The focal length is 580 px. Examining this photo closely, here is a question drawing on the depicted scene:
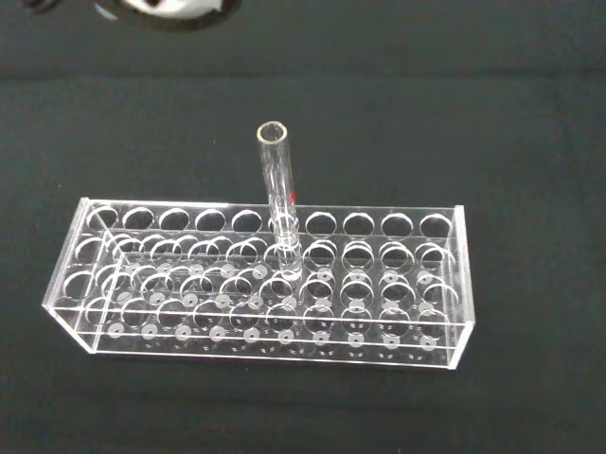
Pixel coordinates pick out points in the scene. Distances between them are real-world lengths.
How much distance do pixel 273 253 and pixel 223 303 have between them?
4.6 centimetres

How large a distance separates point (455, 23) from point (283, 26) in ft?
0.562

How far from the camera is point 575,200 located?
0.452 meters

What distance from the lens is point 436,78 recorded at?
0.535 m

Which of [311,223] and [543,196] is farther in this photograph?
[543,196]

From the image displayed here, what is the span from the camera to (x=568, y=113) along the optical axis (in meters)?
0.503

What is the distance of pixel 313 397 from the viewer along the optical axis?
375mm

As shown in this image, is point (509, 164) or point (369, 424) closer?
point (369, 424)

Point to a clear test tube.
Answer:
(276, 190)

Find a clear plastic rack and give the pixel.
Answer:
(255,312)

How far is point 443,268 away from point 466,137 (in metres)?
0.165

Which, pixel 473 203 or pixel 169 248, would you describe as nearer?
pixel 169 248

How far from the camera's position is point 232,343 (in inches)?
15.57

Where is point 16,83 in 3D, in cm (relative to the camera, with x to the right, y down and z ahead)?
(-27.8, -13.9, 56.1)

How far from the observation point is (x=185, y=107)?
532 millimetres

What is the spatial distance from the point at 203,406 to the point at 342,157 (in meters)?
0.230

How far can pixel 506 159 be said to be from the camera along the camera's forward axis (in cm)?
47.8

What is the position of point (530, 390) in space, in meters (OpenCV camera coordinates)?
(0.143, 0.103, 0.371)

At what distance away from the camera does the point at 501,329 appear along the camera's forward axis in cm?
39.5
